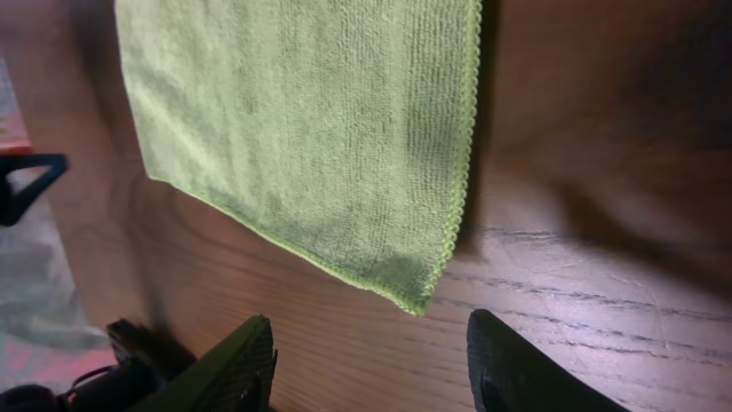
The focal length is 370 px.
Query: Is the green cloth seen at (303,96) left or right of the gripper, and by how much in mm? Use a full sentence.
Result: The left-right offset of the green cloth with respect to the end effector is 28 millimetres to the left.
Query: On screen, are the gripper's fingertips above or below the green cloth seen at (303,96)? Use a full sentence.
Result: The gripper's fingertips appear below the green cloth seen at (303,96) in the photo.
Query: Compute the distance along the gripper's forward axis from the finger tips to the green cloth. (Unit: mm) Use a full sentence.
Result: Projected onto the approach axis, the distance from the fingertips to the green cloth comes to 104 millimetres.
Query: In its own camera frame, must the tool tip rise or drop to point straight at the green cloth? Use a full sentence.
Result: Seen from the hand camera, aiming at the green cloth calls for a shift up.
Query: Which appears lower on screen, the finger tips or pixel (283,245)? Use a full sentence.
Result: In the 2D image, the finger tips appear lower than pixel (283,245).
